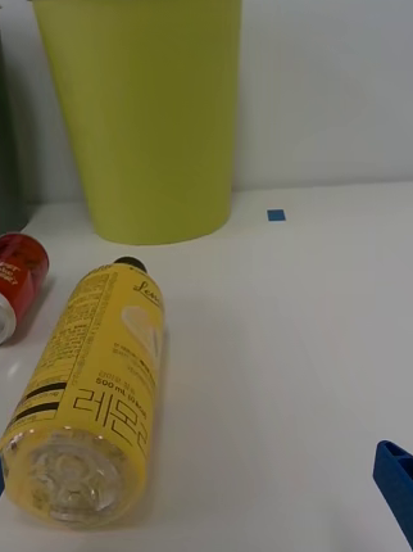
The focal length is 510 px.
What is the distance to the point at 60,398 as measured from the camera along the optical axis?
20.5 cm

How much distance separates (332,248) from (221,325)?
173 mm

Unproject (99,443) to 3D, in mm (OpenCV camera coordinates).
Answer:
(-43, 67, 196)

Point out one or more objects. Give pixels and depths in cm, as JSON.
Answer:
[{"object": "light green bin", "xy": [146, 111], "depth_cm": 46.4}, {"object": "yellow plastic bottle", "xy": [95, 392], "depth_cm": 21.1}]

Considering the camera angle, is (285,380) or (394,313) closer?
(285,380)

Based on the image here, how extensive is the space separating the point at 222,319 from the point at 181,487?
16.1cm

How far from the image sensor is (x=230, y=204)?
585mm

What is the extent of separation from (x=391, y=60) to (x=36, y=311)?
0.497 meters

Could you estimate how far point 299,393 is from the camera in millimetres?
299

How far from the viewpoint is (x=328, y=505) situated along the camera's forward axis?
22.6 cm

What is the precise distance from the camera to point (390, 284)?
0.419 metres

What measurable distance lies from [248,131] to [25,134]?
0.279m

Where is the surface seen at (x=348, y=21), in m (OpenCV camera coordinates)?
(0.159, -0.285, 0.592)

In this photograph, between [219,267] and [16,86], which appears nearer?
[219,267]

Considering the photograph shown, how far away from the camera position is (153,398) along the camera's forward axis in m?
0.248

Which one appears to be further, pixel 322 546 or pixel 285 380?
pixel 285 380

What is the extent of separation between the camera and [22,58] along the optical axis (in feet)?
1.949

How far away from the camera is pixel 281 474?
0.798 ft
